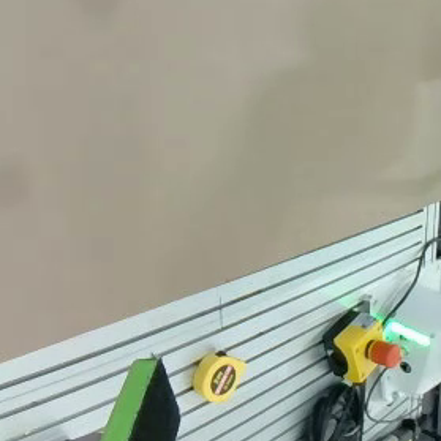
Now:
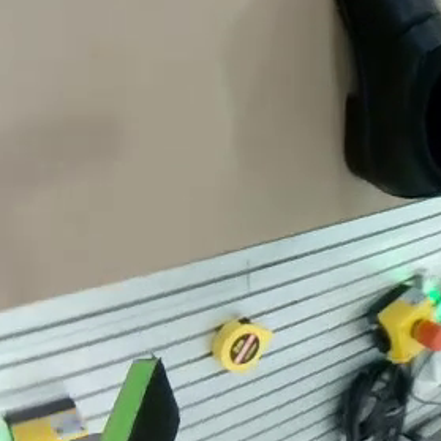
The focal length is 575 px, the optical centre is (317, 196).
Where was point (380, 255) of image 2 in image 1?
[331, 285]
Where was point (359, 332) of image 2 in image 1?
[317, 358]
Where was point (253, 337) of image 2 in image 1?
[230, 368]
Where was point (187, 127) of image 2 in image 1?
[197, 173]
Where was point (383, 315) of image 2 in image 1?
[338, 339]
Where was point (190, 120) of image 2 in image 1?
[199, 167]
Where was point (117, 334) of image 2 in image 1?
[110, 374]
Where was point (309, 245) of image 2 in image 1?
[271, 280]
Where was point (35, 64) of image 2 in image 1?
[74, 118]
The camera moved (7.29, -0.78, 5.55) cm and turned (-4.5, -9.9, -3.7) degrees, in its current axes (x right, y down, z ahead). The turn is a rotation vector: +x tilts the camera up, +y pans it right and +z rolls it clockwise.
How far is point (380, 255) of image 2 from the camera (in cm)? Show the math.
Match in image 1: (331, 285)
Lens distortion: small
With the camera's turn undone = (331, 285) rotated by (4.5, 9.9, 3.7) degrees = (427, 244)
Parallax in x = 427 - 380 = 47 px
Pixels from centre = 427 - 317 = 110 px
Depth = (focal length · move right - pixels from centre · move ahead) / parallax = (575 · 7.29 - 110 · 5.55) / 47 = (4191.75 - 610.5) / 47 = 3581.25 / 47 = 76.2 cm
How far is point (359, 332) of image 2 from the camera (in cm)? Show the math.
Match in image 1: (317, 358)
Lens distortion: small
With the camera's turn undone = (317, 358) rotated by (4.5, 9.9, 3.7) degrees = (407, 315)
Parallax in x = 407 - 359 = 48 px
Pixels from centre = 407 - 317 = 90 px
Depth = (focal length · move right - pixels from centre · move ahead) / parallax = (575 · 7.29 - 90 · 5.55) / 48 = (4191.75 - 499.5) / 48 = 3692.25 / 48 = 76.9 cm
